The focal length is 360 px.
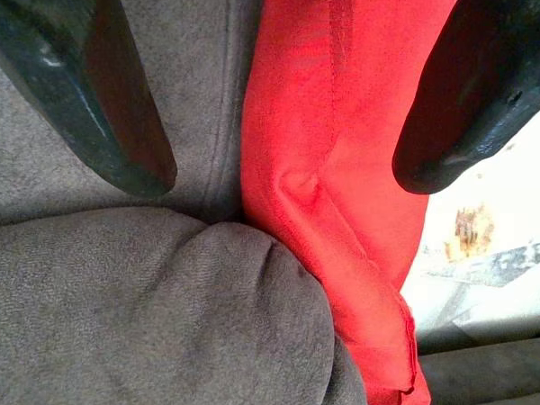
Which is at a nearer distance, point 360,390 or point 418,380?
point 360,390

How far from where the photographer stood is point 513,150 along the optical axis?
681 mm

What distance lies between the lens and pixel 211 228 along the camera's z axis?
5.31 inches

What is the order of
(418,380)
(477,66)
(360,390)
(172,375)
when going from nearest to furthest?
(477,66), (172,375), (360,390), (418,380)

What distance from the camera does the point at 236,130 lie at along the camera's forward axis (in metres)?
0.155

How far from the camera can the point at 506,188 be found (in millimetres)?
734

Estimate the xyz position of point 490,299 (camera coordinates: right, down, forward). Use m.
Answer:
(0.587, 0.259, 0.948)

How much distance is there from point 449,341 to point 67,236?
1.158 meters

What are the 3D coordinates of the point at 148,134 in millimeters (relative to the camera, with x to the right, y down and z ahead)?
(-28, -15, 81)

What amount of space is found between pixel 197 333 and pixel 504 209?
847 mm

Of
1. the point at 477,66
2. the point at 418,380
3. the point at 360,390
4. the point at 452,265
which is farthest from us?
the point at 452,265

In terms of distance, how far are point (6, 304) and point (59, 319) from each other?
16mm

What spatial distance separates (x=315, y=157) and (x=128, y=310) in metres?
0.085

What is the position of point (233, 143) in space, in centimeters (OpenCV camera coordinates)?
(-1.6, -2.6, 15.7)

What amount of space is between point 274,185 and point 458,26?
0.083 m

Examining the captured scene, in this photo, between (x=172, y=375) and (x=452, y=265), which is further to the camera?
(x=452, y=265)

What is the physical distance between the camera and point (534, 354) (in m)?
0.878

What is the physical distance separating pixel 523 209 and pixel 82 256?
0.904 meters

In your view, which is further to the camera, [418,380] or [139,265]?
[418,380]

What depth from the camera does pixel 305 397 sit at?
10.5 centimetres

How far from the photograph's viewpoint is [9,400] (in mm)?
95

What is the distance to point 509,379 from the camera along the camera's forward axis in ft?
2.727

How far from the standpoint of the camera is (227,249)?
0.417 feet
